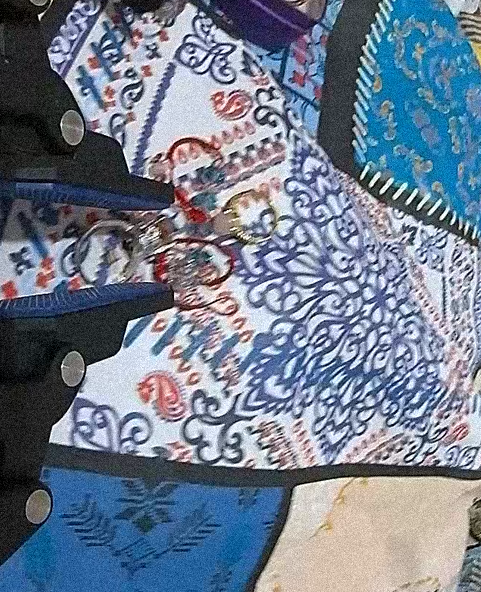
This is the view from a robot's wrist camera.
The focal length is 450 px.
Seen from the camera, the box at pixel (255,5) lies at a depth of 18.8 cm.
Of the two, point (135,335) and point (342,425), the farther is point (342,425).
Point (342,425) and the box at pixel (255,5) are 20.1 cm apart.
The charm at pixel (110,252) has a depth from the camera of 13.4 cm.
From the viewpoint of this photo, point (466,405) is 21.8 cm away.
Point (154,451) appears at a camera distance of 13.7 cm.
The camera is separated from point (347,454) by 19.3 cm.
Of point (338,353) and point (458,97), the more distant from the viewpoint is point (458,97).
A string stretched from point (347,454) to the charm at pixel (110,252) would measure 13.5 cm.
